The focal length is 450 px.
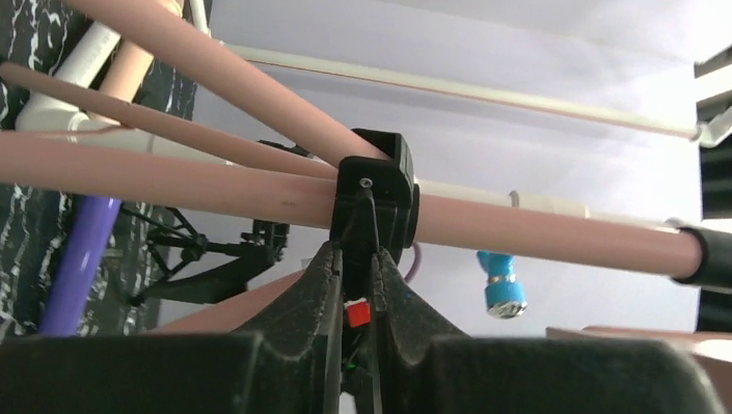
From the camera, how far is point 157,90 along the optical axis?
615mm

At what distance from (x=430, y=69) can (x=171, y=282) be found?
0.627m

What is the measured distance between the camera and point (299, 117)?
133 mm

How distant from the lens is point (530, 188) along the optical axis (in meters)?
0.850

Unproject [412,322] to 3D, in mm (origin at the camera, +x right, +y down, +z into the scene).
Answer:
(9, 21, 84)

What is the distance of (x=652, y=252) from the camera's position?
167mm

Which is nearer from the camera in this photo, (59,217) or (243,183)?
(243,183)

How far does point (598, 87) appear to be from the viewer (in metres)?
0.884

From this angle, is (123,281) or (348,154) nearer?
(348,154)

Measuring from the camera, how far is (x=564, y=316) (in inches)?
32.17

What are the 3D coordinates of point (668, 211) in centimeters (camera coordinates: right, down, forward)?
(58.6, 0.8, 86.6)

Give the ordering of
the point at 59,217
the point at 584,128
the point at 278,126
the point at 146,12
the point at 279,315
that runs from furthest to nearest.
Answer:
1. the point at 584,128
2. the point at 59,217
3. the point at 278,126
4. the point at 146,12
5. the point at 279,315

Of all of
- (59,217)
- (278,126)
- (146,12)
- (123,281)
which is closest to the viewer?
(146,12)

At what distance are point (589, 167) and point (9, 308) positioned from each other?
89.6 cm

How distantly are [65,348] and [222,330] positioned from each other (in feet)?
0.392

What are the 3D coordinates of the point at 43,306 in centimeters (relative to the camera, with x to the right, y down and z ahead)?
(-31.1, 9.6, 42.7)

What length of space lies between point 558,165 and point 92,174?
84.7 centimetres

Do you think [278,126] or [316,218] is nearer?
[278,126]

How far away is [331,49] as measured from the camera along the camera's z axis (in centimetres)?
84.8

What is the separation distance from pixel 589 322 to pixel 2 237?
861mm

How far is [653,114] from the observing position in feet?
2.909

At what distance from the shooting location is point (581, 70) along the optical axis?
886 mm

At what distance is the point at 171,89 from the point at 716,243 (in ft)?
2.233
